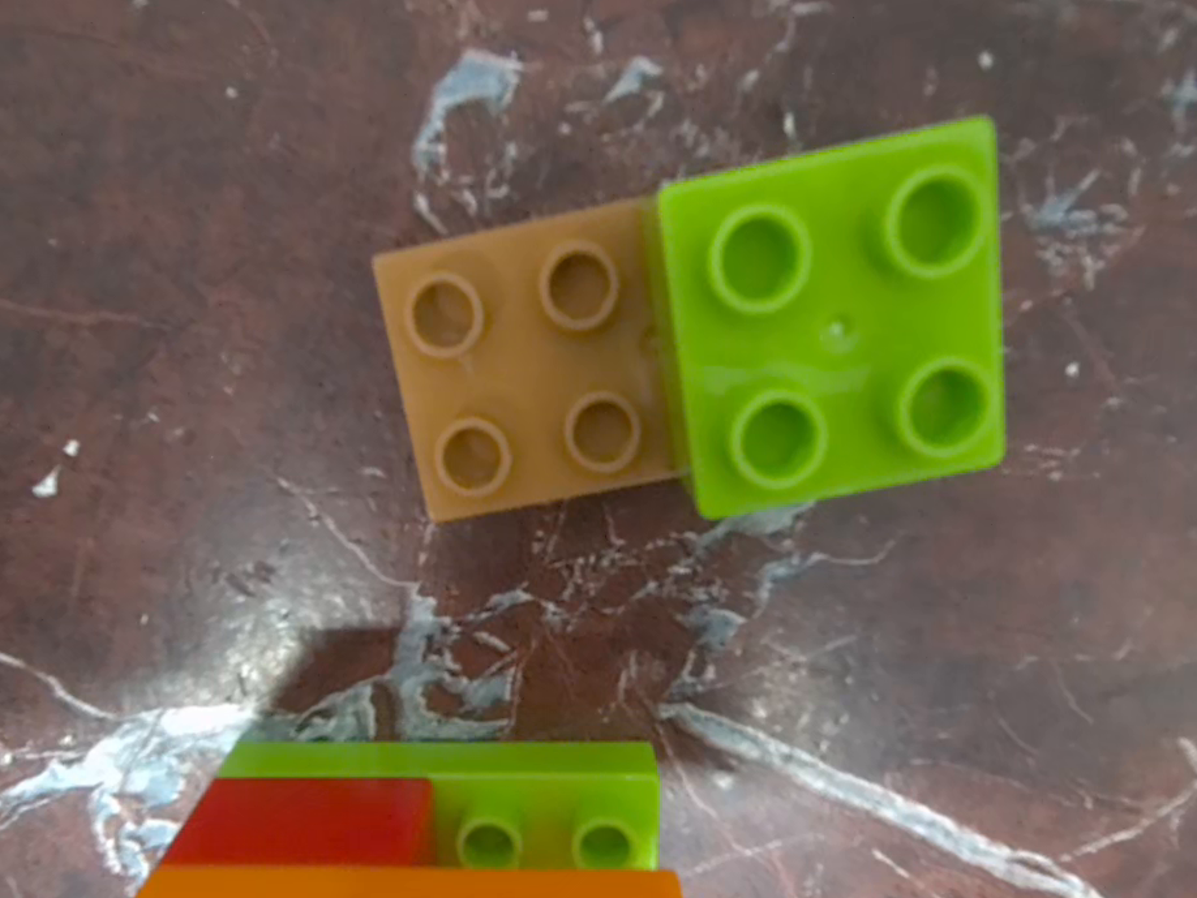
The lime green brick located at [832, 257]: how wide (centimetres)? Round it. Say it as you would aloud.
three centimetres

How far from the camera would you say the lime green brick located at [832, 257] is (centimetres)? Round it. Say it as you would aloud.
eight centimetres

